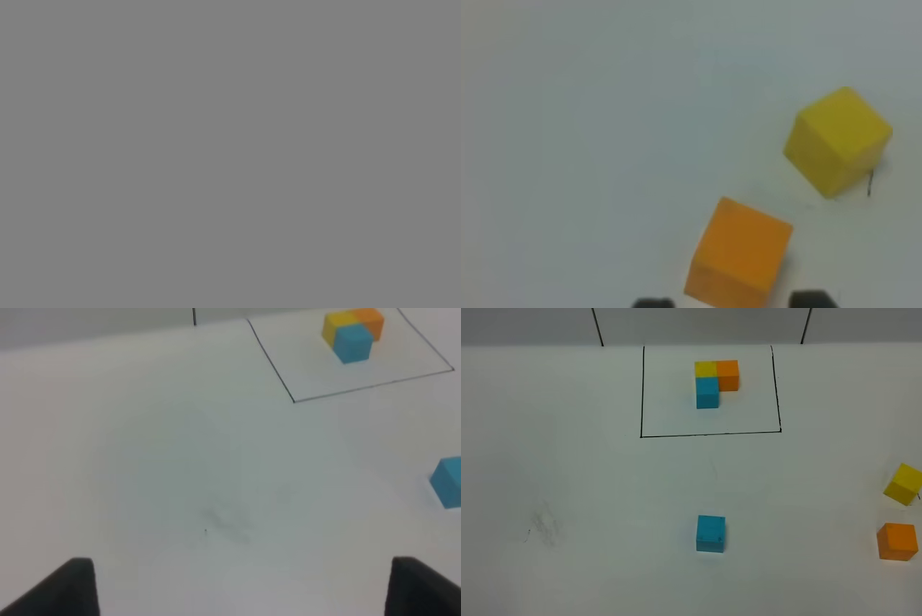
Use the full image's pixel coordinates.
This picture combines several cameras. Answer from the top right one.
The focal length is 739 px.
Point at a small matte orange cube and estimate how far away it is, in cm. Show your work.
Pixel: (737, 258)
Edge pixels: (699, 243), (778, 276)
Size in the image = √((778 − 699)² + (276 − 243)²) = 86 px
Actual size ≈ 4.1 cm
Depth = focal length × actual size / size in the image = 739 × 4.1 / 86 = 35.2 cm
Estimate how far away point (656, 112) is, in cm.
45.7
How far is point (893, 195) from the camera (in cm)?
44.4
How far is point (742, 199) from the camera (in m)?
0.43
